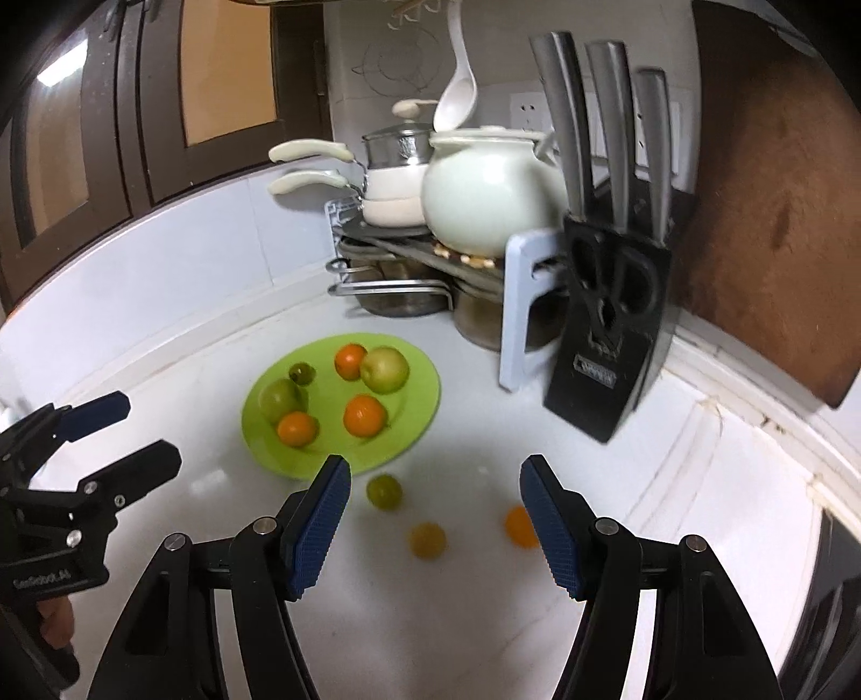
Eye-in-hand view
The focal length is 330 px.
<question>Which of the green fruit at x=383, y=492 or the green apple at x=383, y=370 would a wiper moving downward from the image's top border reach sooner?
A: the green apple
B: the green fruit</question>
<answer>A: the green apple</answer>
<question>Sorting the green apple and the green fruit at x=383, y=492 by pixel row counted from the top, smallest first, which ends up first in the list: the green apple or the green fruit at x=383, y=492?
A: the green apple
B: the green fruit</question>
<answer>A: the green apple</answer>
